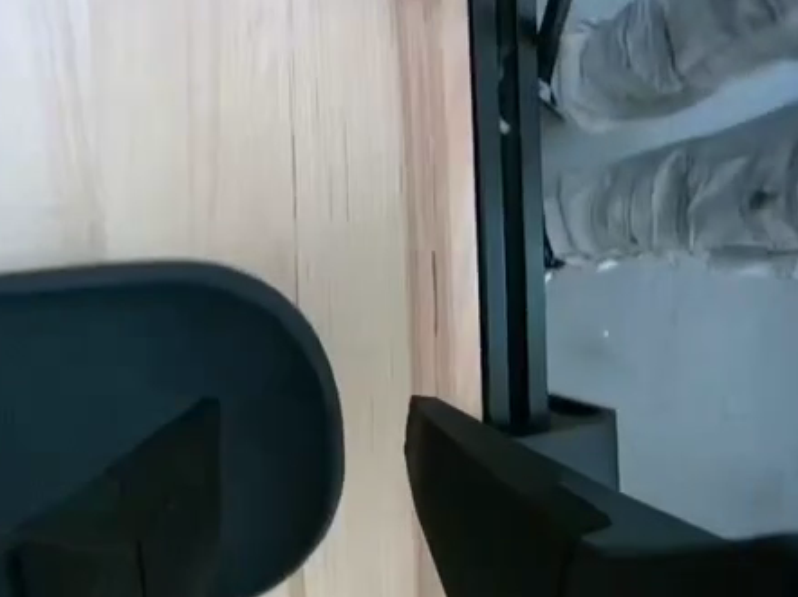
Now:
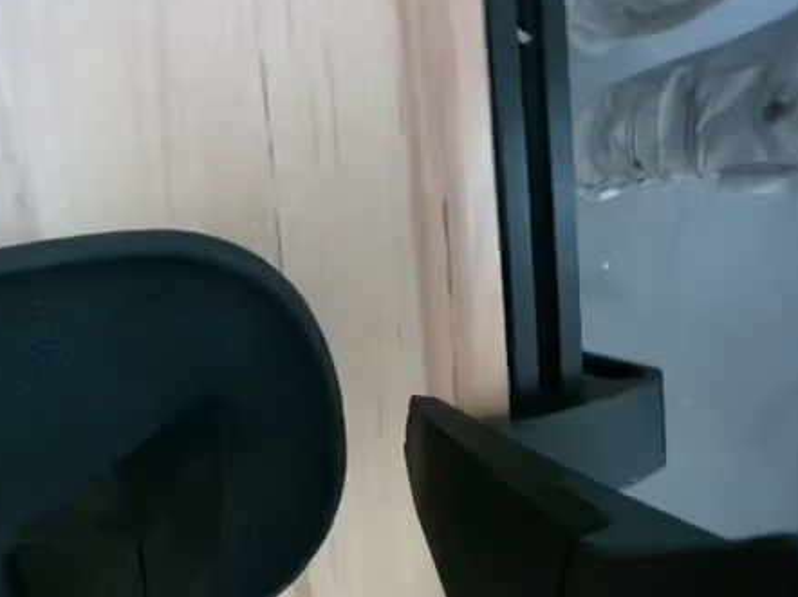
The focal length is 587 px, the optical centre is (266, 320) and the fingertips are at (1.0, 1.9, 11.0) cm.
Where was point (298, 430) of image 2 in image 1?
[304, 436]
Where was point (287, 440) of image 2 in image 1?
[295, 444]
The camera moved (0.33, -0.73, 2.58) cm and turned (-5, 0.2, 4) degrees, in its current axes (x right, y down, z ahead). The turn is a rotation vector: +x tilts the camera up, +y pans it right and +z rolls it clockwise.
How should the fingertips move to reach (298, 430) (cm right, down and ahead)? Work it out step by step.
Same point in image 1: (304, 436)
Lens distortion: small
With the camera's turn undone = (304, 436) rotated by (5, -0.2, -4) degrees = (308, 381)
Parallax in y = 381 - 430 = -49 px
Pixels from centre = 381 - 320 = 61 px
Depth = (focal length · move down - pixels from centre · move ahead) / parallax = (587 · (-0.73) - 61 · 2.58) / (-49) = (-428.51 - 157.38) / (-49) = -585.89 / (-49) = 12.0 cm
Right of the camera = (x - centre x) · depth / focal length = (298 - 266) · 12.0 / 587 = 0.7 cm
Down from the camera = (y - centre y) · depth / focal length = (430 - 320) · 12.0 / 587 = 2.2 cm
From the fingertips = (right, down, depth) - fingertips = (0.7, 2.2, 12.0) - (1.0, 1.9, 11.0) = (-0.3, 0.3, 1.0) cm
Between the fingers? maybe
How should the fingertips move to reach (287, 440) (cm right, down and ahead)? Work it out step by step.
Same point in image 1: (295, 444)
Lens distortion: small
With the camera's turn undone = (295, 444) rotated by (5, -0.2, -4) degrees = (299, 389)
Parallax in y = 389 - 440 = -51 px
Pixels from centre = 389 - 320 = 69 px
Depth = (focal length · move down - pixels from centre · move ahead) / parallax = (587 · (-0.73) - 69 · 2.58) / (-51) = (-428.51 - 178.02) / (-51) = -606.53 / (-51) = 11.9 cm
Right of the camera = (x - centre x) · depth / focal length = (287 - 266) · 11.9 / 587 = 0.4 cm
Down from the camera = (y - centre y) · depth / focal length = (440 - 320) · 11.9 / 587 = 2.4 cm
From the fingertips = (right, down, depth) - fingertips = (0.4, 2.4, 11.9) - (1.0, 1.9, 11.0) = (-0.6, 0.5, 0.9) cm
Between the fingers? maybe
